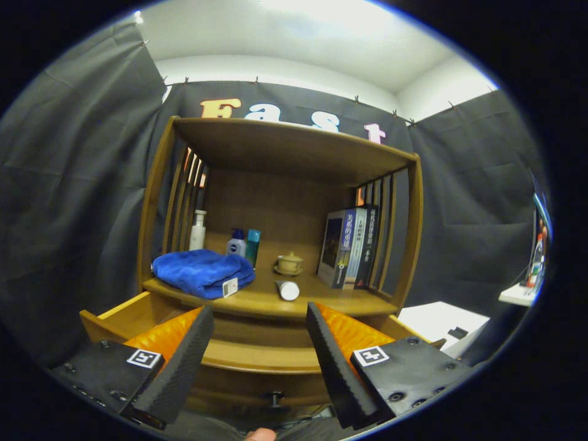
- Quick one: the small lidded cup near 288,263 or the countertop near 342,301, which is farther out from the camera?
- The small lidded cup.
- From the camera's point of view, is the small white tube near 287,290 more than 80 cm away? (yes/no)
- No.
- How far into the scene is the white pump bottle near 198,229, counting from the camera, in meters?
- Approx. 0.547 m.
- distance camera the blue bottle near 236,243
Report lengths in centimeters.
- Approx. 59.1 cm.
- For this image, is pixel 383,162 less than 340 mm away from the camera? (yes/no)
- No.
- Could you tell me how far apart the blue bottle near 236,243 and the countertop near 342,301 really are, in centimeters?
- Approx. 36.9 cm.
